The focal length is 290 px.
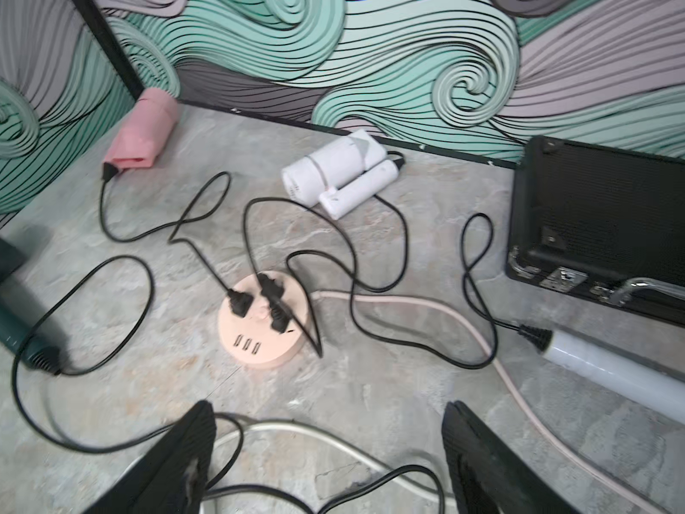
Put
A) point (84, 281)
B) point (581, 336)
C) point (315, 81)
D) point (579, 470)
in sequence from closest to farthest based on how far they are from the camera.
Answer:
1. point (579, 470)
2. point (581, 336)
3. point (84, 281)
4. point (315, 81)

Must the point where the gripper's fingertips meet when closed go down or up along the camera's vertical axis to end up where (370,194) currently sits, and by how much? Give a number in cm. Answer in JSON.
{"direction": "up", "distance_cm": 13.8}

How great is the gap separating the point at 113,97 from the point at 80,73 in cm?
7.1

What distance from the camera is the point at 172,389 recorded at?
32.6cm

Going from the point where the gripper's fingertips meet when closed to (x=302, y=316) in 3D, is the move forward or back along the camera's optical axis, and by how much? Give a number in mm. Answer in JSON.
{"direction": "forward", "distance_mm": 242}

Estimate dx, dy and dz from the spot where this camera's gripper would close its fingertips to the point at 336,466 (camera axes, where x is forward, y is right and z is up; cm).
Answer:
(19.5, -0.1, -14.5)

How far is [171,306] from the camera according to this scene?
1.240 ft

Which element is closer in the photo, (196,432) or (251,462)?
(196,432)

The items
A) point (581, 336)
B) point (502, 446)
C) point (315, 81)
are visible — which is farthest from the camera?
point (315, 81)

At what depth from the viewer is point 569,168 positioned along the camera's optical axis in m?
0.399

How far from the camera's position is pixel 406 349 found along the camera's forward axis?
347 millimetres

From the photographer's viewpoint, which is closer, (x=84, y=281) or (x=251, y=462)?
(x=251, y=462)

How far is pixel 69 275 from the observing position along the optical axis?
1.328ft

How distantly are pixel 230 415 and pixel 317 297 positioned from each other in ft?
0.517

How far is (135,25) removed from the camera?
55.1 centimetres

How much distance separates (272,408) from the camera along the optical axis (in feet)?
1.036

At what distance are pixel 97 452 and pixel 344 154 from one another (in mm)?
449

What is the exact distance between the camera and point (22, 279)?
0.405 meters

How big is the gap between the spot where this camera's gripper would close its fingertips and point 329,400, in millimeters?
245

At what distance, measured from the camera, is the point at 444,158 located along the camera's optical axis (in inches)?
19.81

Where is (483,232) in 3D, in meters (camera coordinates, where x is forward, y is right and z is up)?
(0.426, 0.199, 0.032)

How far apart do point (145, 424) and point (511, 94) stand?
25.08 inches

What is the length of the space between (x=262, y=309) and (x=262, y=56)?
1.462ft

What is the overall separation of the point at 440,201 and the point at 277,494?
405 millimetres

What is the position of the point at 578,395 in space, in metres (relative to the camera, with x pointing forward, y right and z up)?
(0.322, 0.246, -0.135)

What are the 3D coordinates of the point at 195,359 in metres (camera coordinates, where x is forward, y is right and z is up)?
(0.343, -0.180, -0.117)

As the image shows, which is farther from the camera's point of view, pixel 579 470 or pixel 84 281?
pixel 84 281
